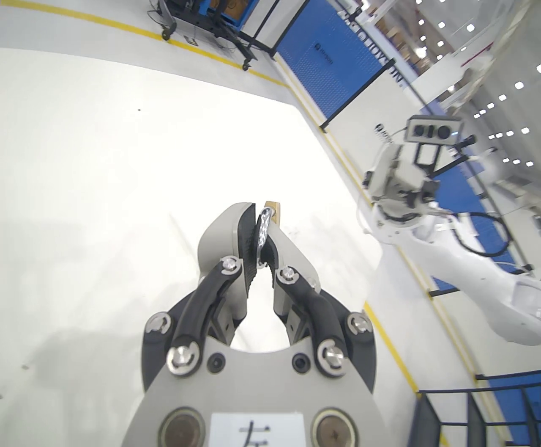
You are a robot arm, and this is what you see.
Question: Measure how far the spot at pixel (362,22) and the spot at pixel (346,106) are from each other. I need it in cm.
Answer: 103.5 centimeters

Question: Please verify whether the lens is less than 100 centimeters from the spot at pixel (405,380).
Answer: no

Question: Determine whether the chrome shackle at (261,232) or the spot at pixel (362,22) is closer to the camera.
Answer: the chrome shackle at (261,232)

Question: Of the two, the spot at pixel (287,293) and the spot at pixel (252,292), which one is farther back?
Answer: the spot at pixel (252,292)

Question: The spot at pixel (274,233) vs the spot at pixel (99,241), which is nearer the lens?
Answer: the spot at pixel (274,233)

Question: How long would a straight line from the spot at pixel (99,241) to the chrome shackle at (261,232) be (cm)?
Answer: 17.0 centimeters

Question: Measure the spot at pixel (252,292) to the spot at pixel (274,233), straight line. I need it in cm.
Answer: 17.4 centimeters

